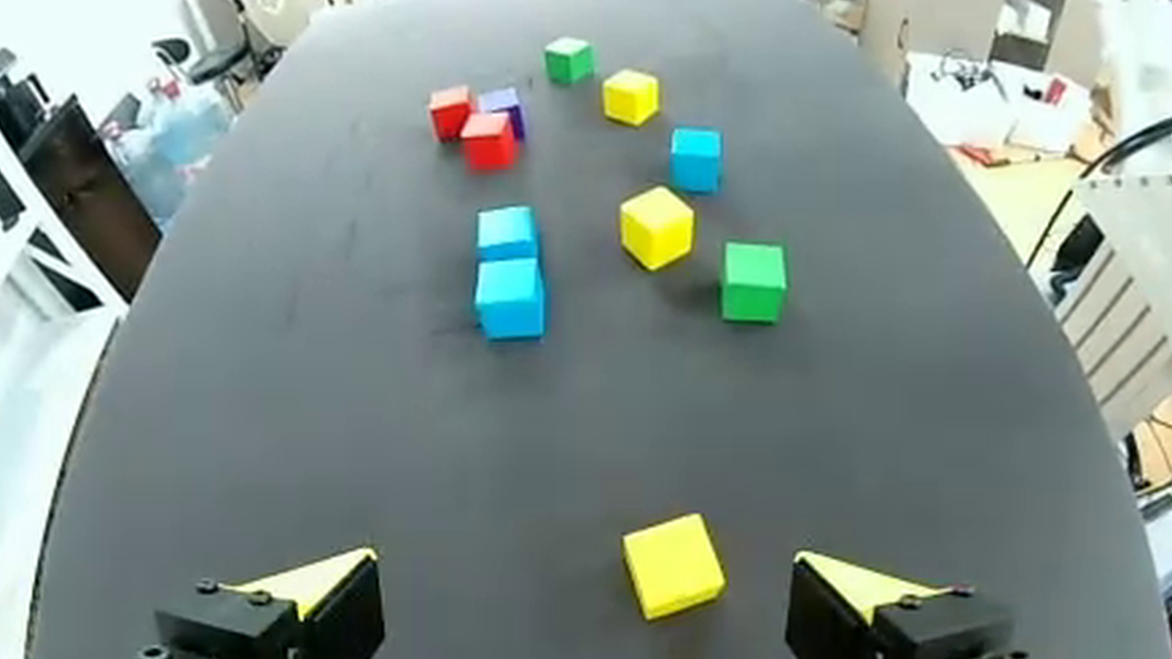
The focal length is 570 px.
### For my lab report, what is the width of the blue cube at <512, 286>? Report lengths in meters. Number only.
0.034

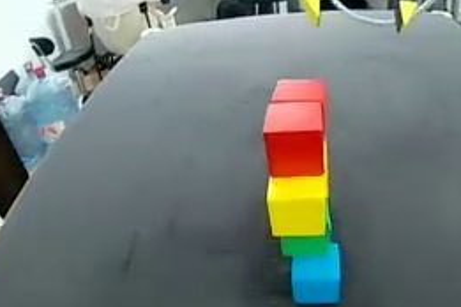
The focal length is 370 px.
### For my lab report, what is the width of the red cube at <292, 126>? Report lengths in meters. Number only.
0.031

